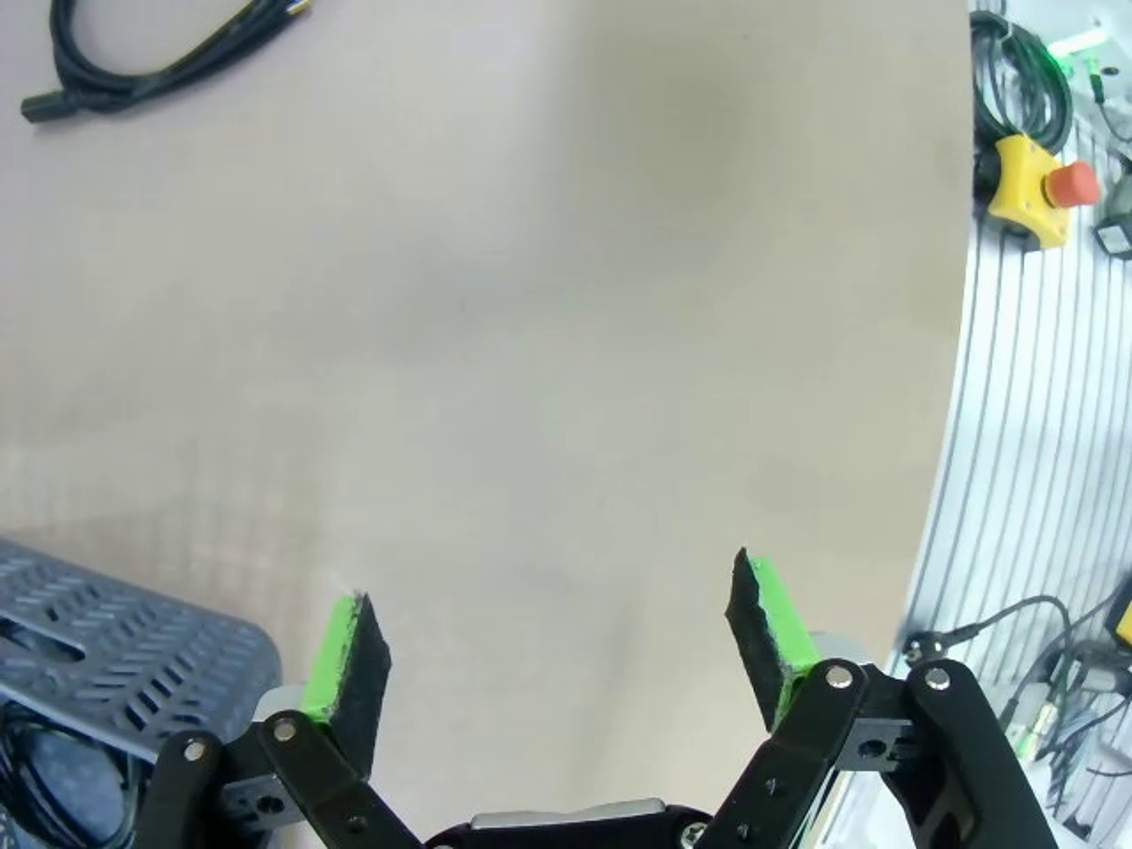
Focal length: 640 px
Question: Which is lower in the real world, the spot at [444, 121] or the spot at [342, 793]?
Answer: It's the spot at [444, 121].

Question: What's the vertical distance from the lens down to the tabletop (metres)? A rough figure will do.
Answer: The camera is at 0.27 m.

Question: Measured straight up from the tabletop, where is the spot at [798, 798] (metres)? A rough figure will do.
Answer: Its height is 0.21 m.

